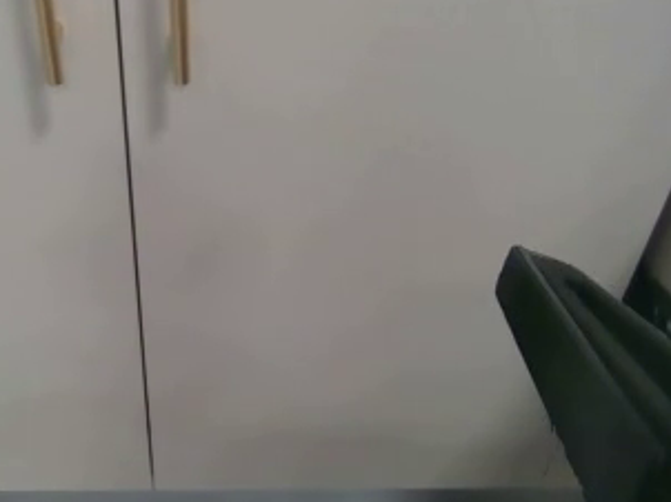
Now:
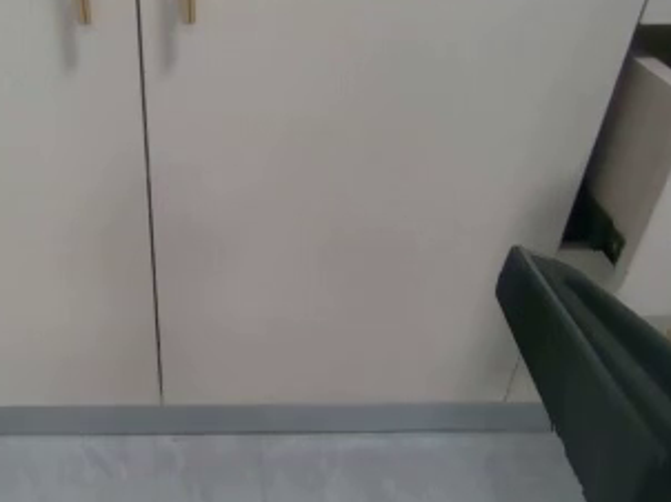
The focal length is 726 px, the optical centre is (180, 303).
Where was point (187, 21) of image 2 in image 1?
[180, 82]
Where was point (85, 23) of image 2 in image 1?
[56, 82]
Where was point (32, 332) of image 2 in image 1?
[5, 415]
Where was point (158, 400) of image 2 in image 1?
[149, 484]
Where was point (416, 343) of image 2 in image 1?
[443, 428]
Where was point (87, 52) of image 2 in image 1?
[61, 114]
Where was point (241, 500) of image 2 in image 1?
out of view
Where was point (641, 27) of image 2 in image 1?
out of view
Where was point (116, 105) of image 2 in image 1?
[97, 173]
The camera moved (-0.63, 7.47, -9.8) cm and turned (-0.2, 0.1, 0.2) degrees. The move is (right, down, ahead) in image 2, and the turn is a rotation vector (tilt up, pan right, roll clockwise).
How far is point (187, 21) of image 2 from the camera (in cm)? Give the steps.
Match in image 1: (180, 82)
Lens distortion: small
Without the rotation = (180, 82) rotated by (0.2, -0.1, -0.2) degrees = (178, 79)
Shift in y = 79 - 21 = 58 px
Pixels from centre = 79 - 303 = -224 px
Depth = (focal length * move down - pixels from centre * move ahead) / shift = (726 * 7.47 - (-224) * (-9.8)) / 58 = (5423.22 - 2195.2) / 58 = 3228.02 / 58 = 55.7 cm
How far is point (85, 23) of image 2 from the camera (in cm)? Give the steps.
Match in image 1: (56, 82)
Lens distortion: small
Without the rotation = (56, 82) rotated by (0.2, -0.1, -0.2) degrees = (54, 80)
Shift in y = 80 - 23 = 57 px
Pixels from centre = 80 - 303 = -223 px
Depth = (focal length * move down - pixels from centre * move ahead) / shift = (726 * 7.47 - (-223) * (-9.8)) / 57 = (5423.22 - 2185.4) / 57 = 3237.82 / 57 = 56.8 cm
